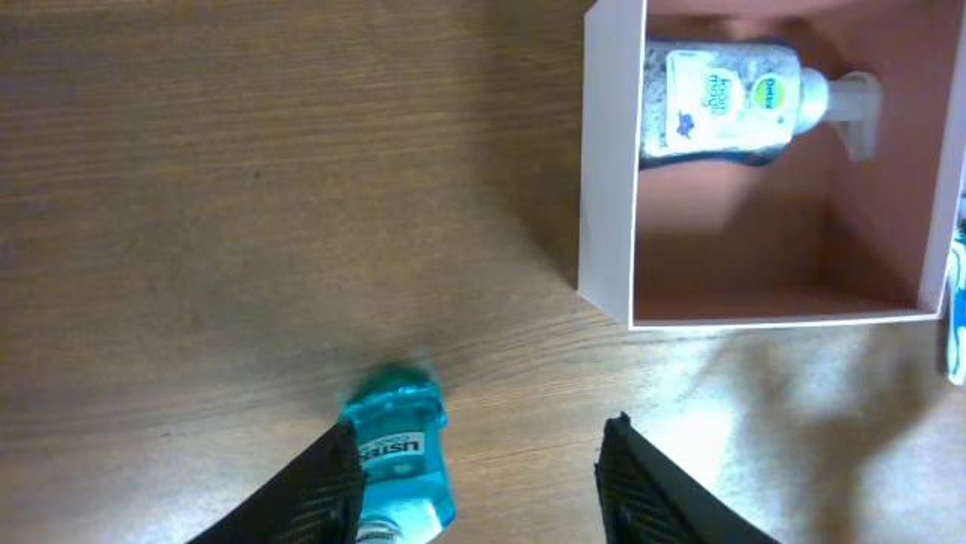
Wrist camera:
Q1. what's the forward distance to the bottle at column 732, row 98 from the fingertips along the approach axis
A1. About 24.0 centimetres, forward only.

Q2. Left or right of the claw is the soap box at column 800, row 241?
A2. The answer is right.

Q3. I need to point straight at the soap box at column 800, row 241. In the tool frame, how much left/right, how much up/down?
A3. It's 23.6 centimetres right and 6.6 centimetres down in the gripper's frame.

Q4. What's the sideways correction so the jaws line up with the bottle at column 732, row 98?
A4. About 15.0 centimetres right, I think.

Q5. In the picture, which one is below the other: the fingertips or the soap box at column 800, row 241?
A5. In the picture, the fingertips are below the soap box at column 800, row 241.

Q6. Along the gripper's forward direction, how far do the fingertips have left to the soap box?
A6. 26.7 centimetres or so.

